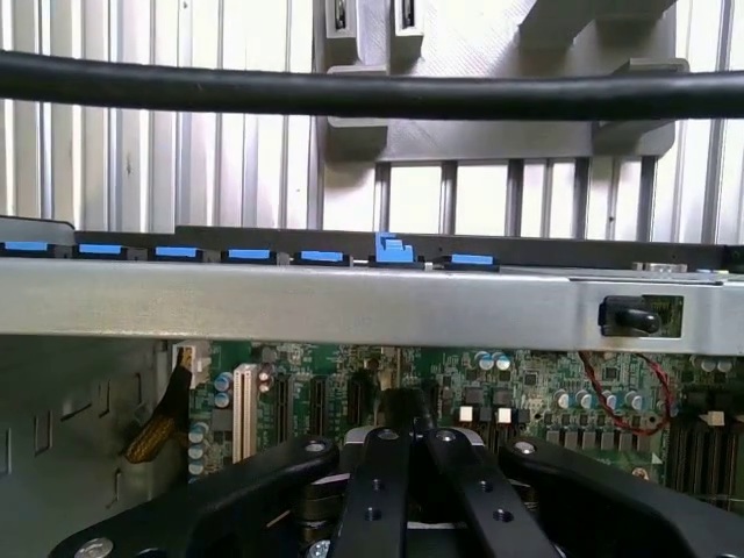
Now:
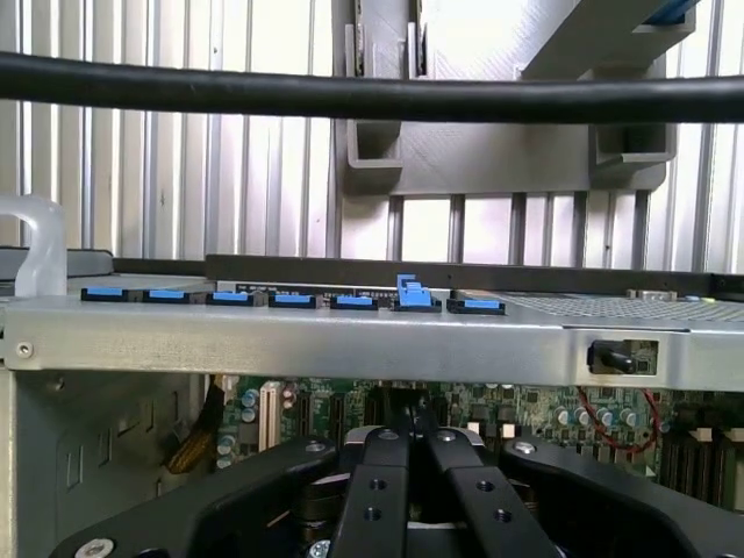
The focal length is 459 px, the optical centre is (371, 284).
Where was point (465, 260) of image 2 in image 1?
[458, 232]
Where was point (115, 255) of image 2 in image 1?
[78, 227]
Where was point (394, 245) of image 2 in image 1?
[381, 217]
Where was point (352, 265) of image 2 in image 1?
[336, 236]
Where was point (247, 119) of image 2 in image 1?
hidden
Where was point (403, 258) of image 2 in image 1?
[391, 230]
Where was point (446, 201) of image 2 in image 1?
[437, 169]
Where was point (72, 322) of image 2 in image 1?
out of view
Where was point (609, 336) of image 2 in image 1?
[625, 291]
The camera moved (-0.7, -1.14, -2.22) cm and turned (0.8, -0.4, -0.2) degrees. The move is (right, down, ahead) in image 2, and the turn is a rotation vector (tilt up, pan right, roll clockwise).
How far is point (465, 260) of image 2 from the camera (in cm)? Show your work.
In image 1: (458, 232)
Lens distortion: small
Corrected for the turn = (458, 232) rotated by (-0.8, 0.4, 0.2) degrees = (461, 239)
Disparity in y = 239 - 260 = -21 px
Pixels from centre = 239 - 284 = -45 px
Depth = (focal length * move down - pixels from centre * move ahead) / disparity = (459 * (-1.14) - (-45) * (-2.22)) / (-21) = (-523.26 - 99.9) / (-21) = -623.16 / (-21) = 29.7 cm
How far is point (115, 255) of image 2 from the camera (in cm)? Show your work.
In image 1: (78, 227)
Lens distortion: small
Corrected for the turn = (78, 227) rotated by (-0.8, 0.4, 0.2) degrees = (83, 233)
Disparity in x = 83 - 115 = -32 px
Pixels from centre = 83 - 371 = -288 px
Depth = (focal length * move right - pixels from centre * move ahead) / disparity = (459 * (-0.7) - (-288) * (-2.22)) / (-32) = (-321.3 - 639.36) / (-32) = -960.66 / (-32) = 30.0 cm
